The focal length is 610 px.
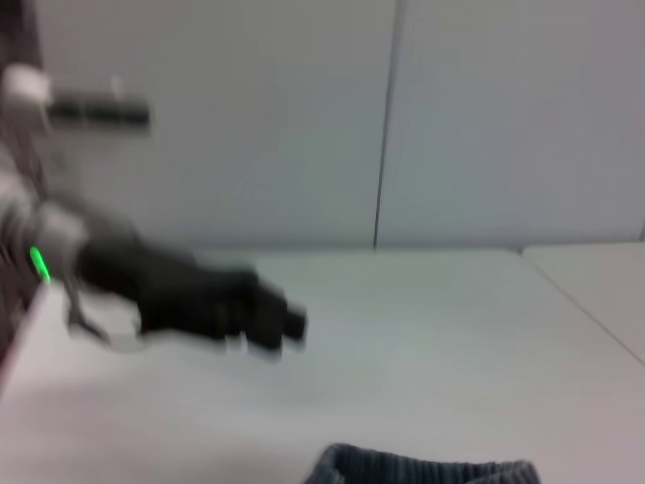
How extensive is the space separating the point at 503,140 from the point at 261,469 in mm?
515

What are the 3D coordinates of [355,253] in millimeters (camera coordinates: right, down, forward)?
(33, 12, 777)

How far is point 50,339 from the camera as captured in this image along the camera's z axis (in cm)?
57.2

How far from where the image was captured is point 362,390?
1.737ft

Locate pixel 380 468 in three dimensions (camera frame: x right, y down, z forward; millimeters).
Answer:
(31, 135, 370)

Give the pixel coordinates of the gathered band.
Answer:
[423,470]

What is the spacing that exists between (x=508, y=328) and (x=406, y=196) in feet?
0.775

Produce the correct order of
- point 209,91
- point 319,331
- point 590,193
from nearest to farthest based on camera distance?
point 319,331 < point 209,91 < point 590,193

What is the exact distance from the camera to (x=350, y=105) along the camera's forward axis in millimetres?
733

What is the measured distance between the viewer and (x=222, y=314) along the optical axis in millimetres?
400

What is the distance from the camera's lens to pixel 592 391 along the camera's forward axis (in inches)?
21.56

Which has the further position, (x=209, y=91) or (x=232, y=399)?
(x=209, y=91)

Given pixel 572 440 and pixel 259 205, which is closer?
pixel 572 440

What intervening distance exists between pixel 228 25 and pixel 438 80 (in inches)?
9.86

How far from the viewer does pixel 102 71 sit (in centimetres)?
68.4

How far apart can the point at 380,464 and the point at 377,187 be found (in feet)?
1.530

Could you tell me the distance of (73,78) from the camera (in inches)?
26.94

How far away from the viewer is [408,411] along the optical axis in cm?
50.7
